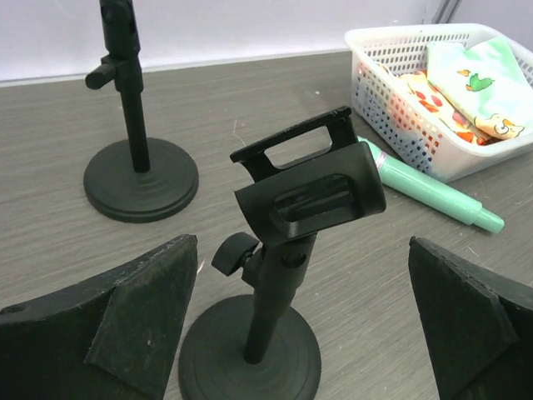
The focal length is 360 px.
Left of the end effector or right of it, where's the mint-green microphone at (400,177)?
right
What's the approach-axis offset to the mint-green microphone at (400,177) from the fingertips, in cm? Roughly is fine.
22cm
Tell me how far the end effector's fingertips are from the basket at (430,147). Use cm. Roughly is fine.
33cm
